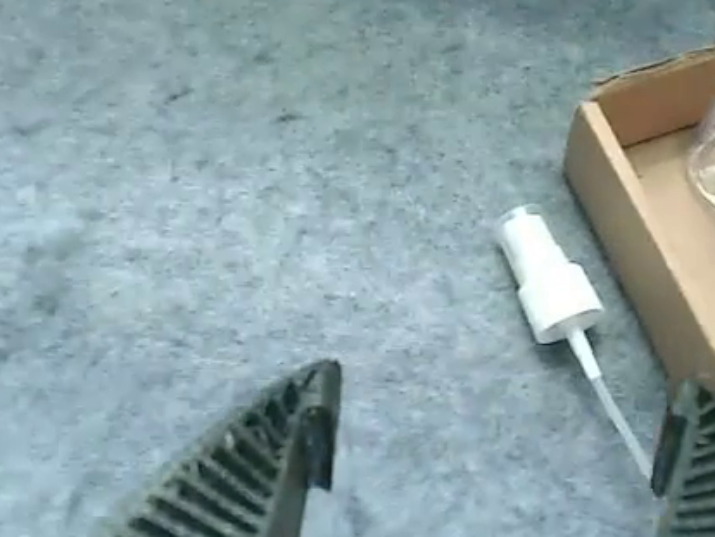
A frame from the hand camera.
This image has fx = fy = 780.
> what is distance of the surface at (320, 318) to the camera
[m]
0.257 meters
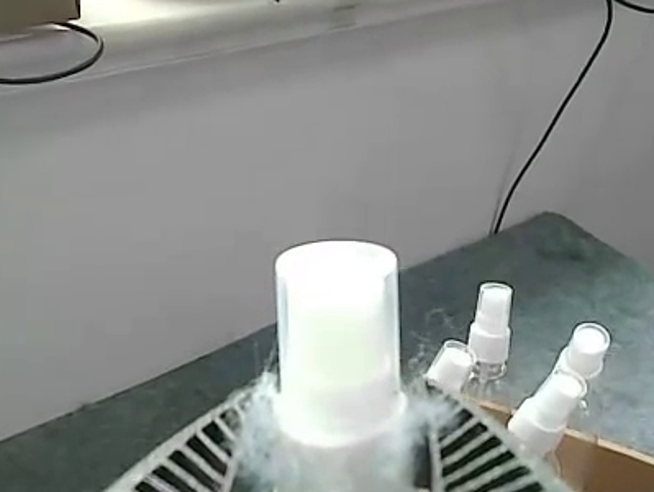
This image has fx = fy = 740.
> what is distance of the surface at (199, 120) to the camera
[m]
0.479 meters
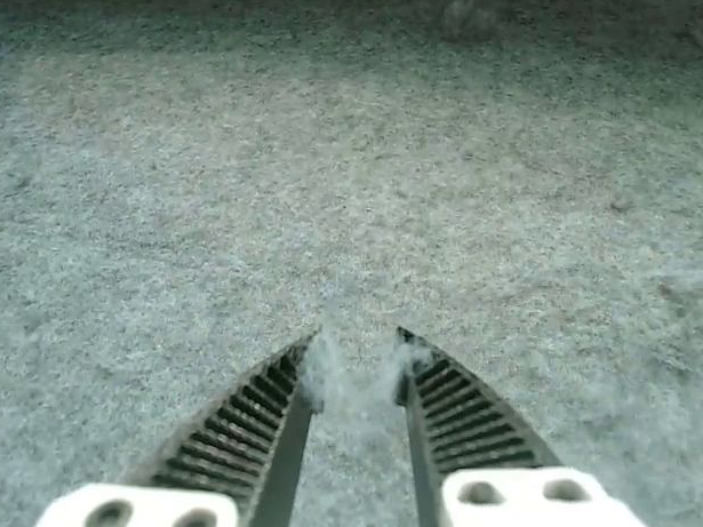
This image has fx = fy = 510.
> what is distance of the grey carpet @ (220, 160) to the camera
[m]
0.271 meters
